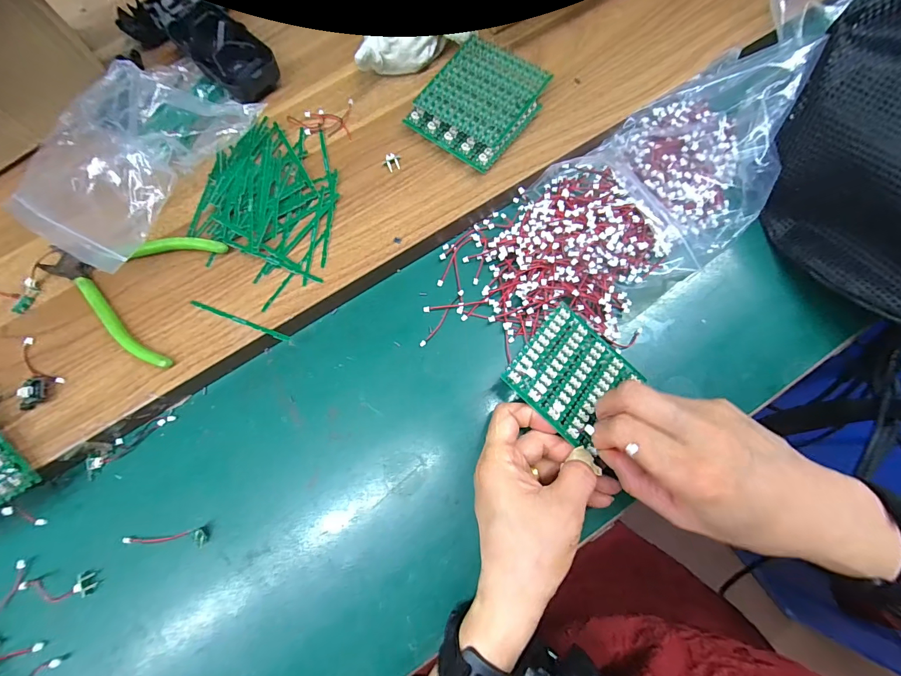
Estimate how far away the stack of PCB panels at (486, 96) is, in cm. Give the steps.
Endpoints: (510, 52), (447, 152)
Real size ~ 9.9 cm
Apparent size = sqrt((510 - 447)**2 + (152 - 52)**2) = 118 px
Focal length ~ 390 px
Distance from the camera = focal length * real size / apparent size = 390 * 9.9 / 118 = 32.7 cm
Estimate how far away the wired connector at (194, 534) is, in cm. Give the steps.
Endpoints: (123, 544), (211, 531)
Real size ~ 6.6 cm
Apparent size = sqrt((211 - 123)**2 + (544 - 531)**2) = 89 px
Distance from the camera = focal length * real size / apparent size = 390 * 6.6 / 89 = 28.9 cm
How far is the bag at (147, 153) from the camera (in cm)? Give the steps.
Endpoints: (200, 71), (45, 241)
Real size ~ 18.4 cm
Apparent size = sqrt((200 - 45)**2 + (241 - 71)**2) = 230 px
Distance from the camera = focal length * real size / apparent size = 390 * 18.4 / 230 = 31.2 cm
